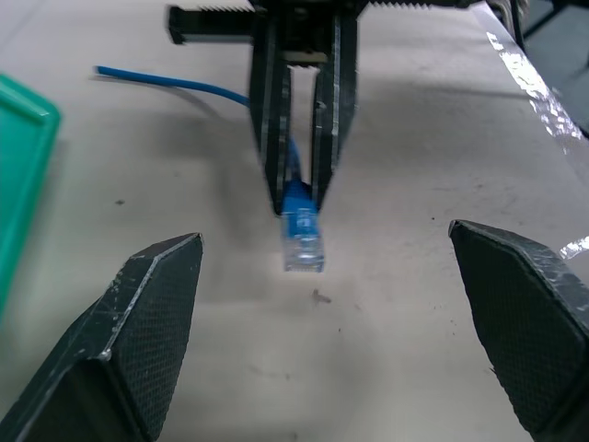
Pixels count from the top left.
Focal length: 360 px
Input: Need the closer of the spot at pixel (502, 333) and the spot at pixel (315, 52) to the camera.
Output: the spot at pixel (502, 333)
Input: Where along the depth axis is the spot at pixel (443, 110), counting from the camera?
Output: 227 millimeters
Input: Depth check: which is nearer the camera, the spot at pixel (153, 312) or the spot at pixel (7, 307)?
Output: the spot at pixel (153, 312)
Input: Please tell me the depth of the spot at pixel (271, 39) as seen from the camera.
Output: 129 millimeters
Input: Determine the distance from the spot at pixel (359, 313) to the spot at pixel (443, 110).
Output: 150 millimeters
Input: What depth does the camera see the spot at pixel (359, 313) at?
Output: 146 millimeters
